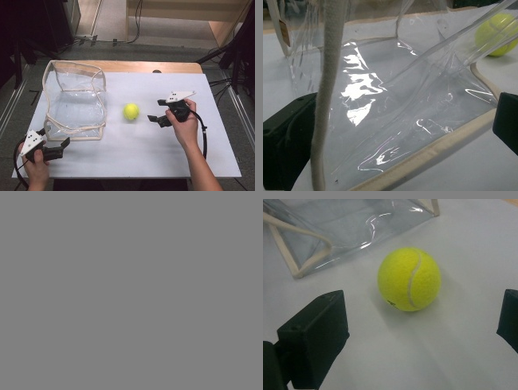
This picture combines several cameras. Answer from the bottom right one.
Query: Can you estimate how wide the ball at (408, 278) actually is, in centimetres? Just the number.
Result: 6.4
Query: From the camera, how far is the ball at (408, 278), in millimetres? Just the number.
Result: 177
